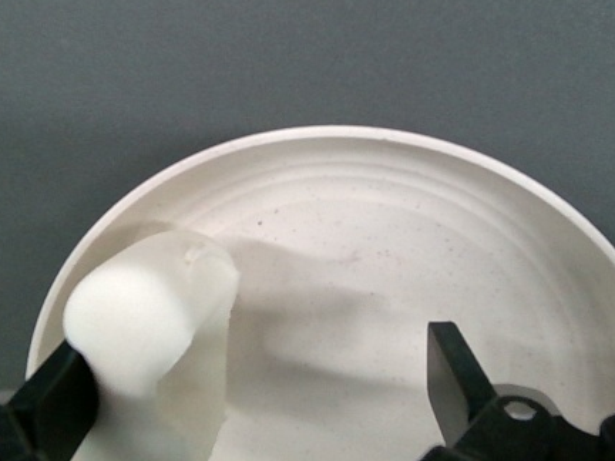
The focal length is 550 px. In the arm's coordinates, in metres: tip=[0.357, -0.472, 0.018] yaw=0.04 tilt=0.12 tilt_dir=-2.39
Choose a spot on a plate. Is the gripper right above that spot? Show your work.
Plate: pixel (363, 234)
Going straight down, the gripper lands at: (279, 322)
Error right in the picture ≈ 0.028 m
Error up in the picture ≈ 0.032 m
Picture right, in the arm's axes = (cos(yaw), sin(yaw)) = (cos(0.04), sin(0.04)) = (0.999, 0.040)
Picture up, in the arm's axes = (-sin(yaw), cos(yaw)) = (-0.040, 0.999)
Move = error right × picture right + error up × picture up = 0.028 × (0.999, 0.040) + 0.032 × (-0.040, 0.999) = (0.027, 0.033) m
New position = tip + move = (0.357, -0.472) + (0.027, 0.033) = (0.384, -0.439) m
Length of the move = √(0.027² + 0.033²) = 0.043 m
Lined up (within 0.02 m)? 0.043 ≥ 0.02, so no
